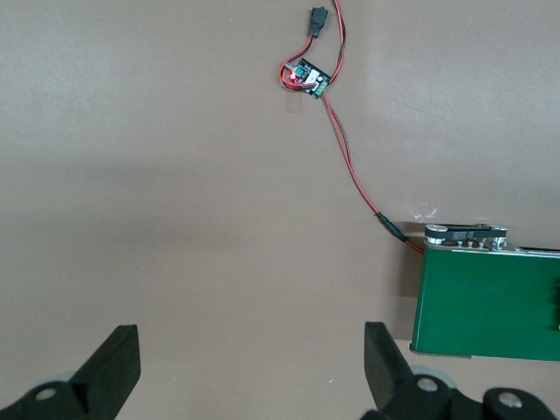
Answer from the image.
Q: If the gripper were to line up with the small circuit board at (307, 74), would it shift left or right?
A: Right
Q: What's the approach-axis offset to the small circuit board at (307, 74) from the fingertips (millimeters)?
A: Approximately 375 millimeters
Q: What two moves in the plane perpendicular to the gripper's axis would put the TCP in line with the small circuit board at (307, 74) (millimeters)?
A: Right 49 millimeters, up 185 millimeters
